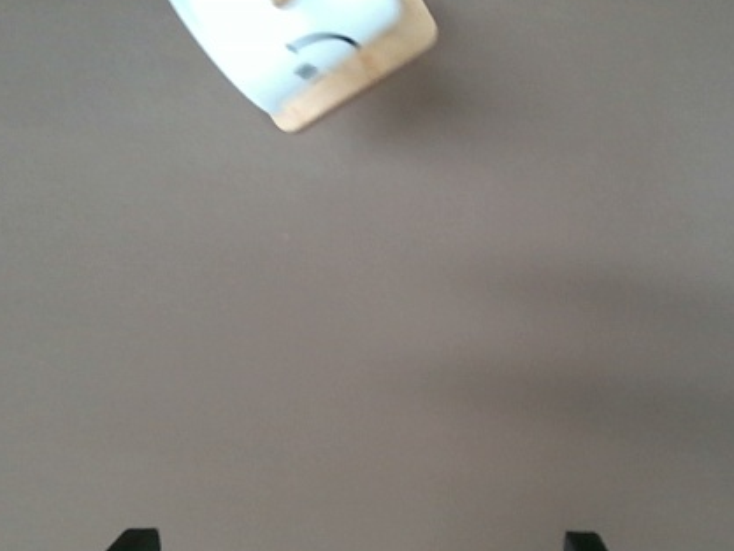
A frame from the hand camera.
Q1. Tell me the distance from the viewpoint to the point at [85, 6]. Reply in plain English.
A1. The point at [85, 6] appears at a camera distance of 61.9 cm.

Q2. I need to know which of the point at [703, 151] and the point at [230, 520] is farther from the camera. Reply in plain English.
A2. Of the pair the point at [703, 151] and the point at [230, 520], the one farther out is the point at [230, 520].

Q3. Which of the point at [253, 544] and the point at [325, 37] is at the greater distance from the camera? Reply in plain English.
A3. In terms of distance to the camera, between the point at [253, 544] and the point at [325, 37] the larger belongs to the point at [253, 544].

